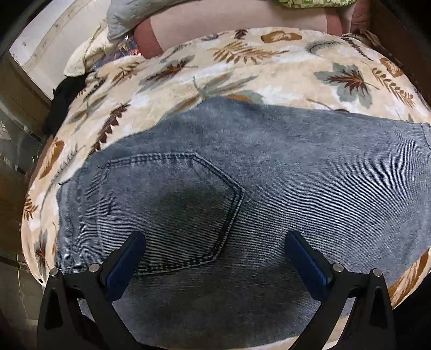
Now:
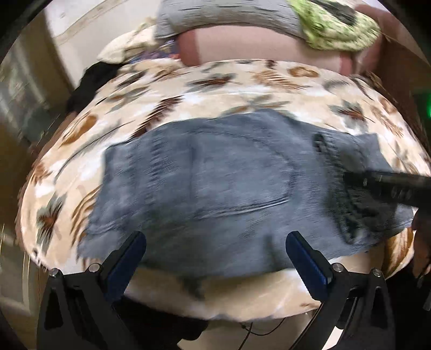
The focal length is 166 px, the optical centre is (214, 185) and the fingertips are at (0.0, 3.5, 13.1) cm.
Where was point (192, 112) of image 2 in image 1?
[135, 120]
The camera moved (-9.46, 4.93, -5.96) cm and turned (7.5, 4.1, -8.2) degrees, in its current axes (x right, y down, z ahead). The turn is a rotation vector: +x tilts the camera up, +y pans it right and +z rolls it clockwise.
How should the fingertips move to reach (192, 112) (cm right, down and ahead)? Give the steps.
Match in image 1: (135, 120)
Lens distortion: too large to triangulate
Depth: about 31.0 cm
Right of the camera: about -4.6 cm
Down from the camera: about -14.8 cm
Offset = (right, down, depth) - fingertips = (-4.6, -14.8, 31.0) - (0.0, 3.5, 13.1) = (-4.6, -18.3, 17.9) cm
Between the fingers? no
